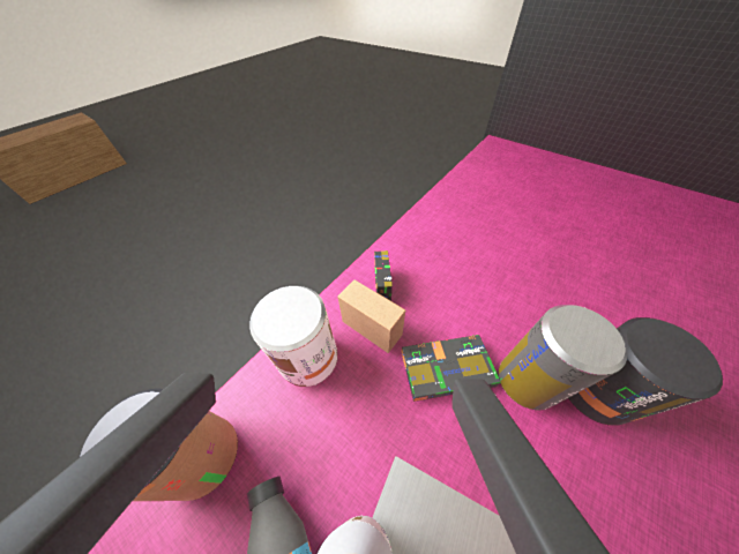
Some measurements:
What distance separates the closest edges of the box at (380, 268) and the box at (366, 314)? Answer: 2 cm
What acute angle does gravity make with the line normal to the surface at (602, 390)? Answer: 90°
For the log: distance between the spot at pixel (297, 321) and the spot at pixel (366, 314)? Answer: 9 cm
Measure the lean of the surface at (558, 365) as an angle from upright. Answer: 1°
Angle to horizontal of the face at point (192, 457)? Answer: 90°
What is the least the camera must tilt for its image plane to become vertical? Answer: 51°
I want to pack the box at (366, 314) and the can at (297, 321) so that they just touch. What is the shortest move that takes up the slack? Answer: 3 cm
